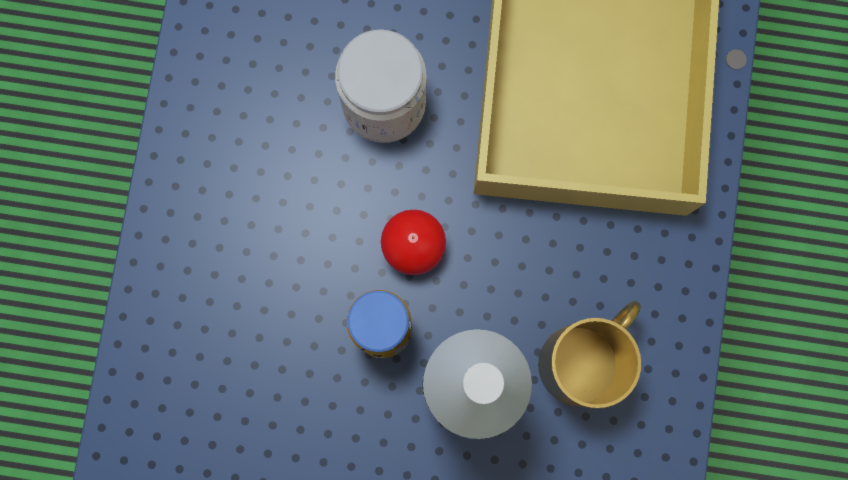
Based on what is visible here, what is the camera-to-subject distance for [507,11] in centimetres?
114.9

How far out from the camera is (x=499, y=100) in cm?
113.5

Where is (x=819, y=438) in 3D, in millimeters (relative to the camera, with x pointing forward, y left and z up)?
(2001, -741, -372)

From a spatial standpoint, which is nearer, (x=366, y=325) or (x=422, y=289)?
(x=366, y=325)

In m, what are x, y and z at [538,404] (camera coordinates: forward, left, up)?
(1.094, -0.117, -0.169)

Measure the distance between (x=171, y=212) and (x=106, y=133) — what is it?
1033mm

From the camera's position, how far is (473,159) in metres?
1.13

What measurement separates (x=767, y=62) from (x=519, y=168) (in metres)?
1.17

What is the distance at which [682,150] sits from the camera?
3.703 feet

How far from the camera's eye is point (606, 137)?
113.0 cm

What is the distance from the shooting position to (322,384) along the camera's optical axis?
1096mm

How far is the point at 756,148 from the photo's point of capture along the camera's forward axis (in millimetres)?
2077

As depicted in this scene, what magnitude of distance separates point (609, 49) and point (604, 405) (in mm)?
393

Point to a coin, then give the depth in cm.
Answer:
[736,59], 114.4 cm

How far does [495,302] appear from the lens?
1108 millimetres

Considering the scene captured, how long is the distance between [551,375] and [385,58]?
33.9 centimetres

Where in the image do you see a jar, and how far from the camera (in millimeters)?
[381, 85], 1016 millimeters

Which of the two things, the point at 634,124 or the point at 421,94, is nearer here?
the point at 421,94
